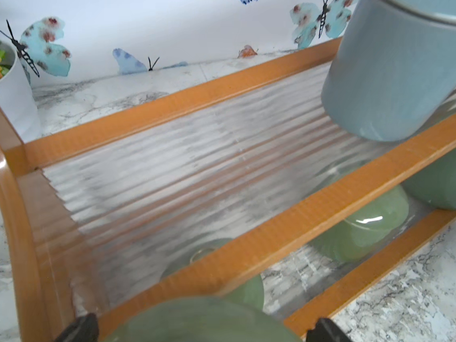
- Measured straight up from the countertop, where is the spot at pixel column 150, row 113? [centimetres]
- 15.7 centimeters
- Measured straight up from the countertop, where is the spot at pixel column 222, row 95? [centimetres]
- 15.7 centimeters
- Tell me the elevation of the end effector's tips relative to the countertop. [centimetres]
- 19.1 centimeters
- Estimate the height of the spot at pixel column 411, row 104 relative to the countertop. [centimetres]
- 19.0 centimeters
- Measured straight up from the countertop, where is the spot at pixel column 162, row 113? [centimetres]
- 15.7 centimeters
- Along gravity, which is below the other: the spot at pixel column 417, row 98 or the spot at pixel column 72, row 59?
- the spot at pixel column 72, row 59
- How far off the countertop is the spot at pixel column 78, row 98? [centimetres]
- 0.0 centimeters
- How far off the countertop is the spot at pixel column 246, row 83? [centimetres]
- 15.7 centimeters
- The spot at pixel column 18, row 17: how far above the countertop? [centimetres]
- 10.9 centimeters
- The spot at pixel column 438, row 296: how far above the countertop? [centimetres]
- 0.0 centimeters
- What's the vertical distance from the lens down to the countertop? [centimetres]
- 29.7 centimeters
